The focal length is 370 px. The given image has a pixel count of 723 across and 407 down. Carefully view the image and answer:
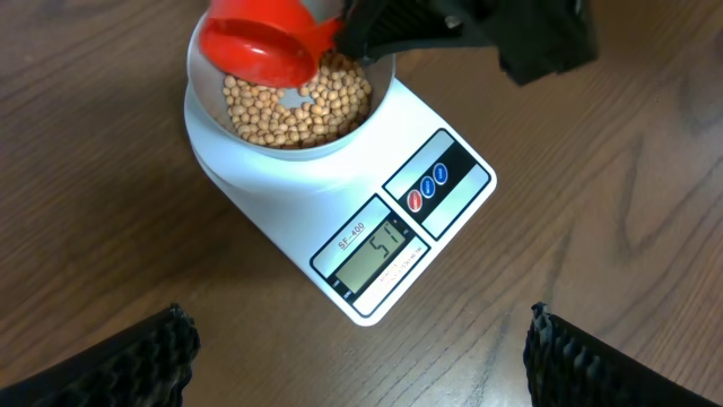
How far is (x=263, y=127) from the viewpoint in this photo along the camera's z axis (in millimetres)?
233

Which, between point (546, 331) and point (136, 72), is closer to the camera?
point (546, 331)

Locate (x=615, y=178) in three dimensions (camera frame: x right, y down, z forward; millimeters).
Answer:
(209, -22, 304)

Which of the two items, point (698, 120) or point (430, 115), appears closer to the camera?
point (430, 115)

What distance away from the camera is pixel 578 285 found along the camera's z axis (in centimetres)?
27.7

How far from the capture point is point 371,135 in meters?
0.27

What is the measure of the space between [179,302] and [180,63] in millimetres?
190

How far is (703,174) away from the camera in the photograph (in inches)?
12.26

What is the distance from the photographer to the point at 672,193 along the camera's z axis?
30.4 centimetres

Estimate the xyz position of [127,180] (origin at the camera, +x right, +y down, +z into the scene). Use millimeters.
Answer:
(-176, -18, 270)

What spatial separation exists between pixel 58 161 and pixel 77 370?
28.0cm

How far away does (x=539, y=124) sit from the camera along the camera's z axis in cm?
31.1

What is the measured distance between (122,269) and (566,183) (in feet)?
1.12

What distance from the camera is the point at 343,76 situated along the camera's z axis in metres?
0.25

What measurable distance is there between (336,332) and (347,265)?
0.05 m

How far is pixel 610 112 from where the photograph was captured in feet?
1.05

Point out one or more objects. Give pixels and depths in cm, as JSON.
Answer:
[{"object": "white scale", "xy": [339, 215], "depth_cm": 25.3}]
